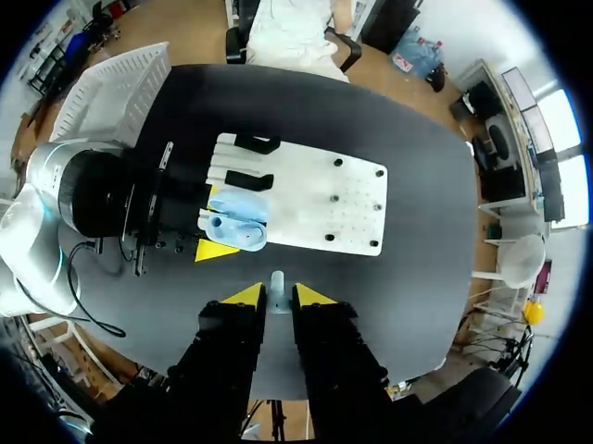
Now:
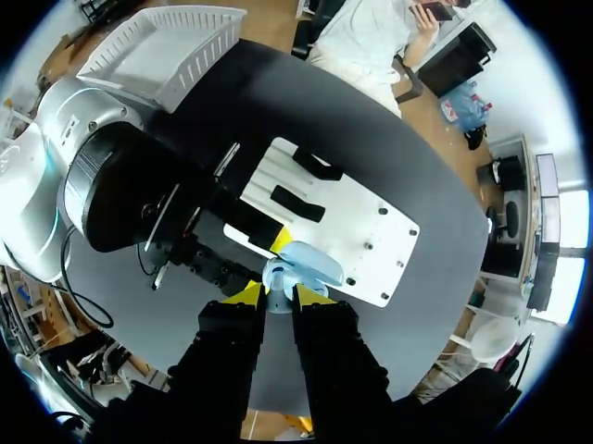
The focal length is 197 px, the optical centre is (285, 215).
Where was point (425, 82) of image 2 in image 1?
[370, 44]
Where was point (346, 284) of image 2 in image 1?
[324, 240]
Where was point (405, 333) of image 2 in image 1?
[415, 278]
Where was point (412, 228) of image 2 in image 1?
[378, 169]
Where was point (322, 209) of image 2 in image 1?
[271, 176]
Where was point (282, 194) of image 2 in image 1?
[233, 176]
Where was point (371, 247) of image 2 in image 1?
[337, 198]
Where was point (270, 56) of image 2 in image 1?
[200, 72]
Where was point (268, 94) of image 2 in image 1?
[205, 103]
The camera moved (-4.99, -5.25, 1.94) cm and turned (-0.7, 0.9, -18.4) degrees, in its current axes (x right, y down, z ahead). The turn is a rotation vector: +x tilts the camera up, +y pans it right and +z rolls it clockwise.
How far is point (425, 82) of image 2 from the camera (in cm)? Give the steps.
Match in image 1: (370, 44)
Lens distortion: too large to triangulate
Depth by eye ~ 124.1 cm
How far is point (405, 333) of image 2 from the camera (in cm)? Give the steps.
Match in image 1: (415, 278)
Lens distortion: too large to triangulate
Depth by eye ~ 30.3 cm
